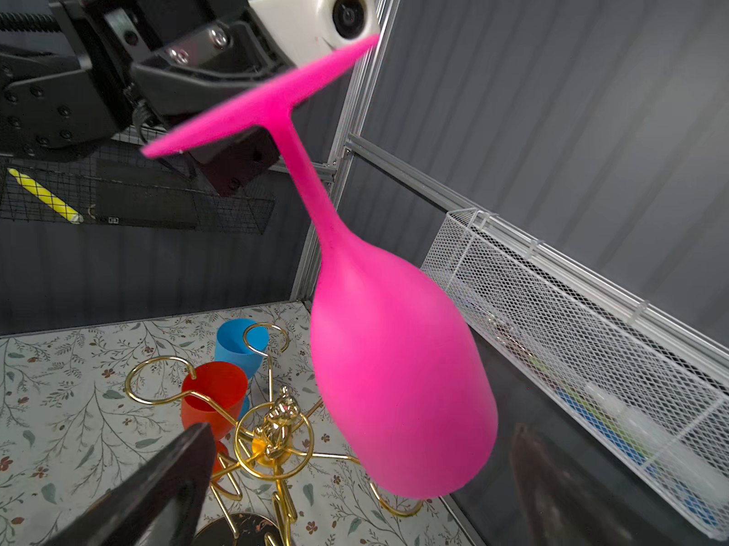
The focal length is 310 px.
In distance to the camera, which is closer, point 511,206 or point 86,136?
point 86,136

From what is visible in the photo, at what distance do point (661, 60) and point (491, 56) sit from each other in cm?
23.4

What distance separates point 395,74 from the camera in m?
0.681

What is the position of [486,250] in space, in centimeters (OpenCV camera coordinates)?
(16.0, -2.9, 40.2)

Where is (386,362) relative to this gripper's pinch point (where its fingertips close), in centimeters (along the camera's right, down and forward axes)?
(0.9, -1.6, 2.5)

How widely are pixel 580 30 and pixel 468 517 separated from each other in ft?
2.557

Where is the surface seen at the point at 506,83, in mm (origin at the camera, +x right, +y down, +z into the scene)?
(234, -294, 497)

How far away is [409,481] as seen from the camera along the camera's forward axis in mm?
142

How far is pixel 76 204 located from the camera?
17.99 inches

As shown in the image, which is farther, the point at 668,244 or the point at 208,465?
the point at 668,244

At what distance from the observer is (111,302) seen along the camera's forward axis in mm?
678

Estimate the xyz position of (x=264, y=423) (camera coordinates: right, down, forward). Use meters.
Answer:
(-0.082, 0.116, 0.254)

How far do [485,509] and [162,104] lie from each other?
2.341 ft

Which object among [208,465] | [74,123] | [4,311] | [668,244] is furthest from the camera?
[4,311]

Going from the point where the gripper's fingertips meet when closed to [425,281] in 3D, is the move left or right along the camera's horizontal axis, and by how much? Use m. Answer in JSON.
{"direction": "right", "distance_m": 0.027}

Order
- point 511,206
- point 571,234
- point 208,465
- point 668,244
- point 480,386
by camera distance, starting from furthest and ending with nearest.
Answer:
1. point 511,206
2. point 571,234
3. point 668,244
4. point 480,386
5. point 208,465

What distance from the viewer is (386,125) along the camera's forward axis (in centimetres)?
71.0

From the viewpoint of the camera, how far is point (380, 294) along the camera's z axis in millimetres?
116

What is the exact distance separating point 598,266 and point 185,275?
32.35 inches

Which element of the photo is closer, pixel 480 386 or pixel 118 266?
pixel 480 386

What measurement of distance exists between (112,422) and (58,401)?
0.092 m

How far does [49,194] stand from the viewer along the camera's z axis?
1.448ft

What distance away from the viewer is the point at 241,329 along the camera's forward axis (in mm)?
552

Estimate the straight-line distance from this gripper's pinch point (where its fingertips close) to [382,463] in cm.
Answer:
5.9

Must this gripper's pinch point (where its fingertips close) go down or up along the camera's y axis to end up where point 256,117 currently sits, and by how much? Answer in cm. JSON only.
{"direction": "up", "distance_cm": 8.6}

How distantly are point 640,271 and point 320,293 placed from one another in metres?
0.447

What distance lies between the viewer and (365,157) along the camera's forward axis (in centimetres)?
72.9
